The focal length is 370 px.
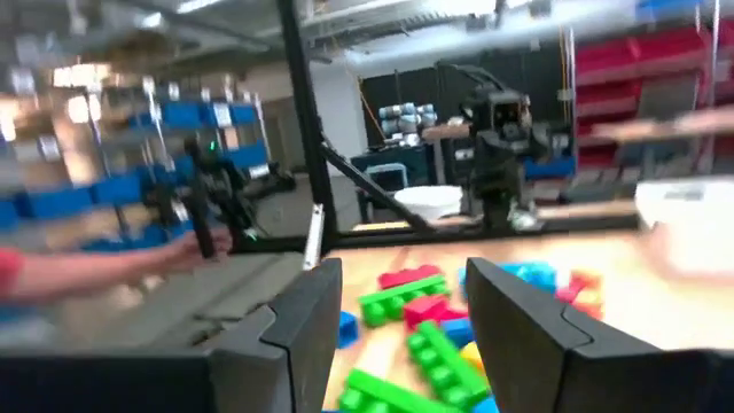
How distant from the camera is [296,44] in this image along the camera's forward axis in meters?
0.758

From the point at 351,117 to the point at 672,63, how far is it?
141.31 inches

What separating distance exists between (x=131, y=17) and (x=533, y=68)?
4.438m

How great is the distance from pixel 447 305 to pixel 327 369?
41.3 centimetres

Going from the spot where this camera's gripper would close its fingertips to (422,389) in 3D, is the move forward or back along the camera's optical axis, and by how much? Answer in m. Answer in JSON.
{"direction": "forward", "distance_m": 0.255}

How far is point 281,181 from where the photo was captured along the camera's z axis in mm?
1033

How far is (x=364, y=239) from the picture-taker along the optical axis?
0.868m

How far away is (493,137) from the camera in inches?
22.34

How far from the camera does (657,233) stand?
52.4cm

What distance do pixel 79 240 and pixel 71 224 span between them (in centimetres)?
15.1

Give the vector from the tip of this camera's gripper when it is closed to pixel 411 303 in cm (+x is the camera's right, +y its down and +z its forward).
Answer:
(4.5, 10.5, 36.8)

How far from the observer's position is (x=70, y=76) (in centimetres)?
337.6

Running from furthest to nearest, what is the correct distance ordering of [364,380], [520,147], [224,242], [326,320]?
1. [224,242]
2. [520,147]
3. [364,380]
4. [326,320]

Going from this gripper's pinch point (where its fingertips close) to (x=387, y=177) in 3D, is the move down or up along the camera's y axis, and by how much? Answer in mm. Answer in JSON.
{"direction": "up", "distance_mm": 277}

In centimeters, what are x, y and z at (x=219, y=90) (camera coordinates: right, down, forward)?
(-175.9, -139.9, 434.6)

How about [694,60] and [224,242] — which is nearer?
[224,242]

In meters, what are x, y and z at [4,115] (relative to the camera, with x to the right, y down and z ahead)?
(-2.885, -0.736, 2.899)

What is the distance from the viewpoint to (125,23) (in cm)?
370.7

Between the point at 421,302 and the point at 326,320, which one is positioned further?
the point at 421,302

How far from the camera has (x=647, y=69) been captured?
150.96 inches

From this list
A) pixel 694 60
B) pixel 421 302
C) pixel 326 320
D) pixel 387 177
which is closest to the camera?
pixel 326 320

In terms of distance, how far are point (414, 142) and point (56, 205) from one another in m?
3.008

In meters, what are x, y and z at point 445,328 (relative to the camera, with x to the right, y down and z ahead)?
(0.086, 0.134, 0.409)

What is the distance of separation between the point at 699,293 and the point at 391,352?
389 millimetres

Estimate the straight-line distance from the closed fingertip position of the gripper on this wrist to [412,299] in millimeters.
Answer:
419

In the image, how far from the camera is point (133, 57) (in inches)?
152.31

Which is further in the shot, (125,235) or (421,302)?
(125,235)
